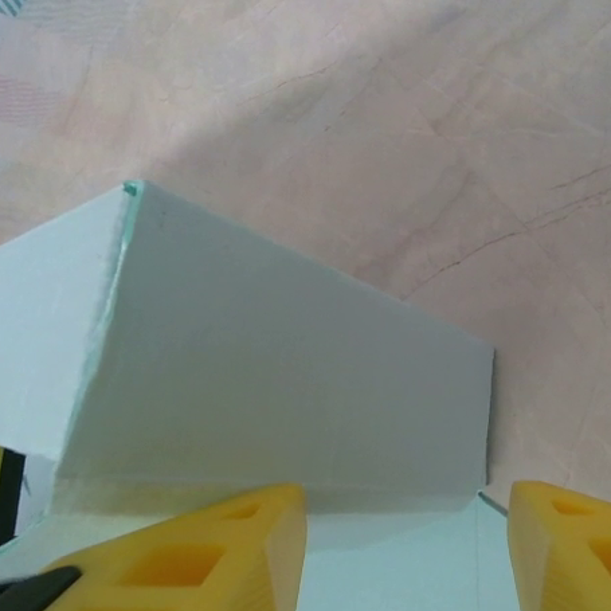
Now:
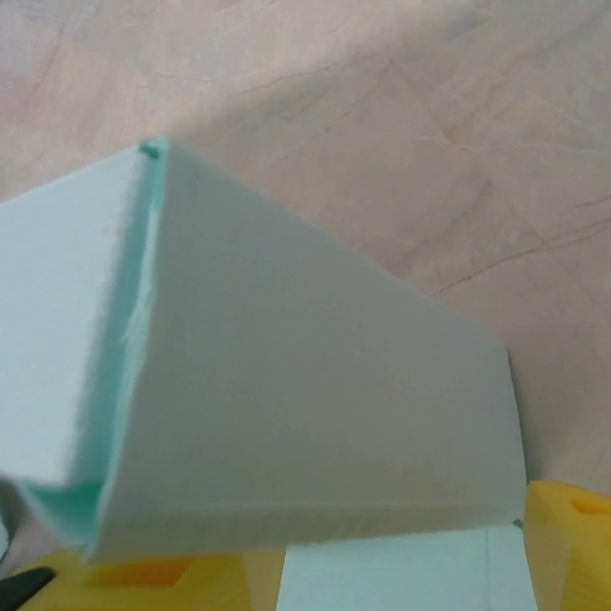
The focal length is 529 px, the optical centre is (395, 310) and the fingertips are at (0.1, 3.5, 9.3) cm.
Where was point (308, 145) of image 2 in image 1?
[310, 145]
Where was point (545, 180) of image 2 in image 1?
[523, 165]
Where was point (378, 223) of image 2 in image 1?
[374, 215]
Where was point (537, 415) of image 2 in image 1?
[521, 391]
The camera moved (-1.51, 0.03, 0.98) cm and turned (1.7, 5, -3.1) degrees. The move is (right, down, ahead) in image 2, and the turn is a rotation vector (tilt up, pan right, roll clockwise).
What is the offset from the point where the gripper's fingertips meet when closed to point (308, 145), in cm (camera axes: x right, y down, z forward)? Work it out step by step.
In image 1: (310, 145)
Lens distortion: small
With the camera's turn undone = (310, 145) rotated by (-1.7, -5, 3.1) degrees = (272, 154)
Disparity in x = 272 - 308 = -36 px
Pixels from centre = 272 - 395 = -123 px
Depth = (focal length * move right - pixels from centre * move ahead) / disparity = (529 * (-1.51) - (-123) * 0.98) / (-36) = (-798.79 - (-120.54)) / (-36) = -678.25 / (-36) = 18.8 cm
Right of the camera = (x - centre x) * depth / focal length = (308 - 395) * 18.8 / 529 = -3.1 cm
Down from the camera = (y - centre y) * depth / focal length = (145 - 310) * 18.8 / 529 = -5.9 cm
From the fingertips = (right, down, depth) - fingertips = (-3.1, -5.9, 18.8) - (0.1, 3.5, 9.3) = (-3.2, -9.4, 9.5) cm
Between the fingers? no
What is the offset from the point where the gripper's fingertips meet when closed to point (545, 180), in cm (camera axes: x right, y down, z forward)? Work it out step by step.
In image 1: (523, 165)
Lens distortion: small
With the camera's turn undone = (523, 165) rotated by (-1.7, -5, 3.1) degrees = (481, 190)
Disparity in x = 481 - 545 = -64 px
Pixels from centre = 481 - 395 = 86 px
Depth = (focal length * move right - pixels from centre * move ahead) / disparity = (529 * (-1.51) - 86 * 0.98) / (-64) = (-798.79 - 84.28) / (-64) = -883.07 / (-64) = 13.8 cm
Right of the camera = (x - centre x) * depth / focal length = (545 - 395) * 13.8 / 529 = 3.9 cm
Down from the camera = (y - centre y) * depth / focal length = (180 - 310) * 13.8 / 529 = -3.4 cm
From the fingertips = (right, down, depth) - fingertips = (3.9, -3.4, 13.8) - (0.1, 3.5, 9.3) = (3.8, -6.9, 4.5) cm
Between the fingers? no
